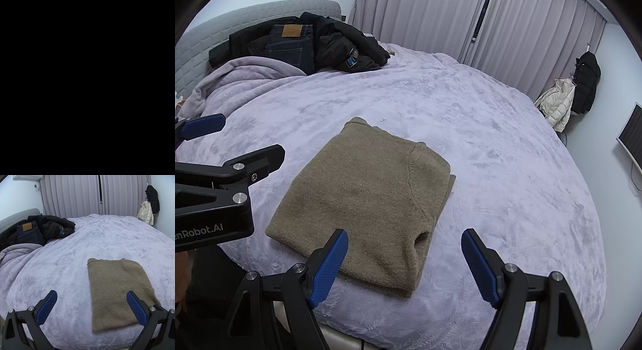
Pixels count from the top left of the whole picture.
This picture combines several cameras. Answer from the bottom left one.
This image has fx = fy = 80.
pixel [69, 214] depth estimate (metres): 1.727
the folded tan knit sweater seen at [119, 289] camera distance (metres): 0.217
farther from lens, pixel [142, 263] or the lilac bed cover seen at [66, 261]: lilac bed cover seen at [66, 261]
